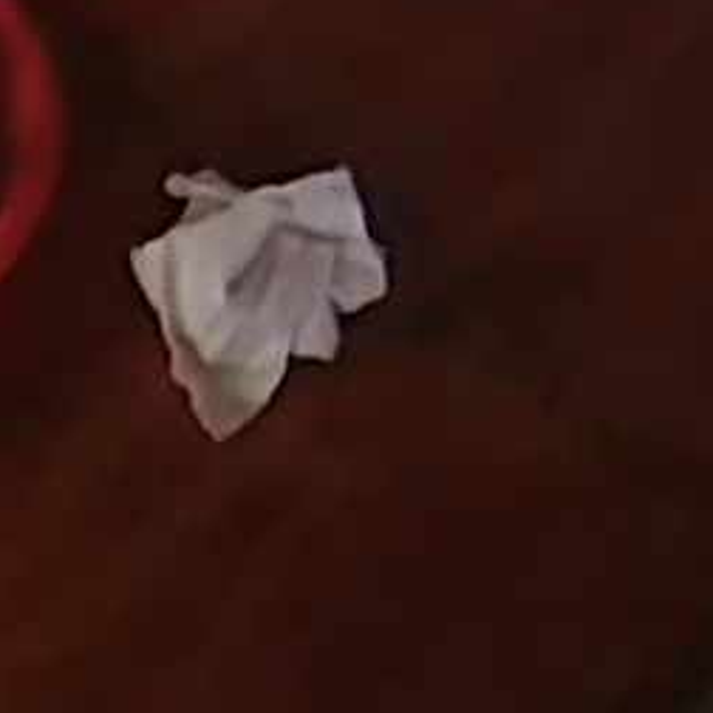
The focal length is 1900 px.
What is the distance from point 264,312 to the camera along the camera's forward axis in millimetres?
574

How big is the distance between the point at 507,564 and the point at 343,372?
3.03 inches

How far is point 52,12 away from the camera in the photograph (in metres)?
0.649

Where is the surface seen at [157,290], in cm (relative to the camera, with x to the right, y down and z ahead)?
(-6.2, -2.0, 58.4)

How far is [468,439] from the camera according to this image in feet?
1.932

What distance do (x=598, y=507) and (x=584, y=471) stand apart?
0.012 m

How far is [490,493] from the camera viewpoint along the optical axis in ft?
1.931

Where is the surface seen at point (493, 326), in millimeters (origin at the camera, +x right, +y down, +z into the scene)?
(43, -10, 602)

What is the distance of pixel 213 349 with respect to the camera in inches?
22.66

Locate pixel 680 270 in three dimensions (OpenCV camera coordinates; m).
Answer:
(0.109, -0.030, 0.651)

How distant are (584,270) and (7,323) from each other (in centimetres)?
19.1

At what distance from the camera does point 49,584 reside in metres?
0.538

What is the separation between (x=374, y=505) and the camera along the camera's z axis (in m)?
0.582

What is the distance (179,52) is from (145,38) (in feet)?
0.044

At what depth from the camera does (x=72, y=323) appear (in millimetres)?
577

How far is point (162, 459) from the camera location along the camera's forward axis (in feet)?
1.850
